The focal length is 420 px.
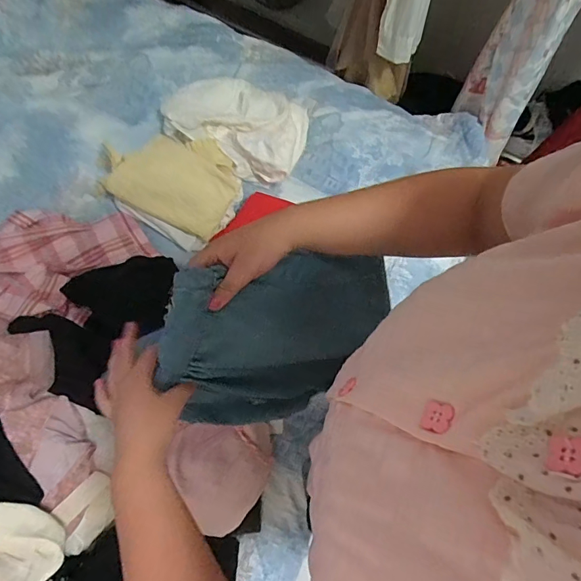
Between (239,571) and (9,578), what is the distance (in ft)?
1.16

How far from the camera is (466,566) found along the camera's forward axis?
0.532 feet

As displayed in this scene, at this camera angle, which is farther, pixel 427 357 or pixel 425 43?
pixel 425 43

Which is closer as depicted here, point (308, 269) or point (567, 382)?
point (567, 382)

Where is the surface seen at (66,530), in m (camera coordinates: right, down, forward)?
(-0.331, 0.354, 0.625)

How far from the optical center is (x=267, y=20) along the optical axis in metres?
1.49

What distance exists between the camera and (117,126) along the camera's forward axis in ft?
3.23

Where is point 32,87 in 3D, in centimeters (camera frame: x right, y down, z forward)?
(-59.3, -46.7, 97.4)

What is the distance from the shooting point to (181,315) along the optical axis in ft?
1.22

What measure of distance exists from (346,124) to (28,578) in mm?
1015

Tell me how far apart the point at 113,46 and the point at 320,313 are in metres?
0.93

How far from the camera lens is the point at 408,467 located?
20.8cm

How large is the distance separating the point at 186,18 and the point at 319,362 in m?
0.99

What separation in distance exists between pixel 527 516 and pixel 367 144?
0.94 metres

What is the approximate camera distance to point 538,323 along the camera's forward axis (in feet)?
0.66

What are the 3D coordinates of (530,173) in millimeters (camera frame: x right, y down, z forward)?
(175, -86, 310)

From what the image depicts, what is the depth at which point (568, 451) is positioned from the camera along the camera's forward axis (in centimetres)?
16.4

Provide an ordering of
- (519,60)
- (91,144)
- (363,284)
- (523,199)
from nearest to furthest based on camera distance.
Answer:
1. (523,199)
2. (363,284)
3. (519,60)
4. (91,144)

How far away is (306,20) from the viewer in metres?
1.42

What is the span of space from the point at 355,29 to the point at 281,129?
1.231ft

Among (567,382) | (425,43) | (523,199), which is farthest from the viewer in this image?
(425,43)

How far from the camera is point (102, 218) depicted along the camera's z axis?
3.070 feet

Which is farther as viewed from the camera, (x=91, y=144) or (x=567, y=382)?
(x=91, y=144)
